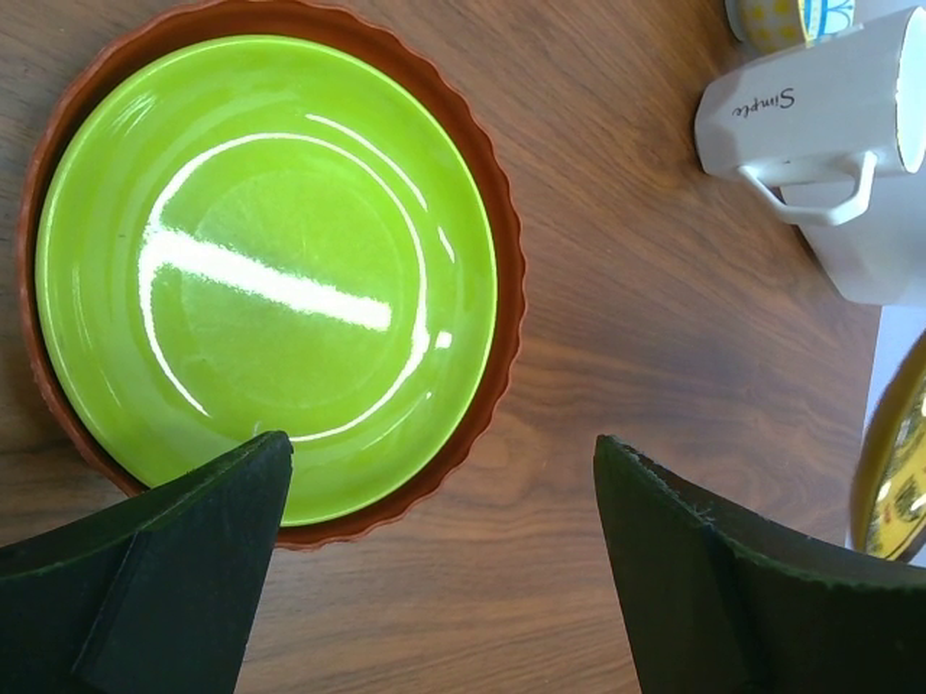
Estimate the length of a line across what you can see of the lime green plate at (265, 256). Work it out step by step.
Real size ~ 14.8 cm
Edge pixels: (44, 210), (491, 339)
Size in pixels = sqrt((491 - 44)**2 + (339 - 210)**2) = 465 px
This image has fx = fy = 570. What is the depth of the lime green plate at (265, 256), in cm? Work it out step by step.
Depth = focal length * real size / size in pixels = 570 * 14.8 / 465 = 18.1 cm
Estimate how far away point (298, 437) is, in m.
0.19
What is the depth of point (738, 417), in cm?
45.4
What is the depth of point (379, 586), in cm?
22.7
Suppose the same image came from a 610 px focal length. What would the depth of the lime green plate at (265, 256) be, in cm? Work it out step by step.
Depth = focal length * real size / size in pixels = 610 * 14.8 / 465 = 19.4 cm
